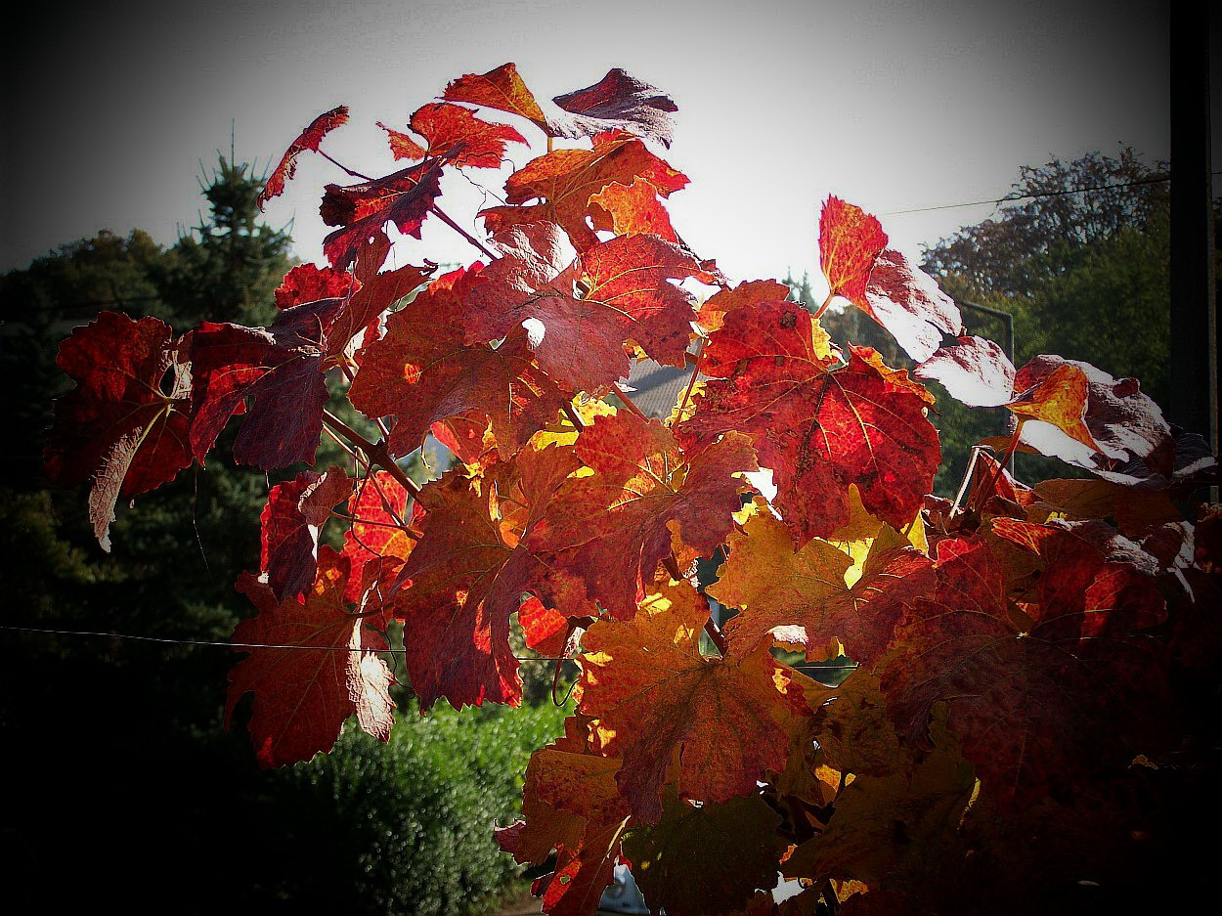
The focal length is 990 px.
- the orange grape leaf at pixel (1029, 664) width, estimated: 13 cm
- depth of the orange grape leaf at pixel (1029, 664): 47 cm
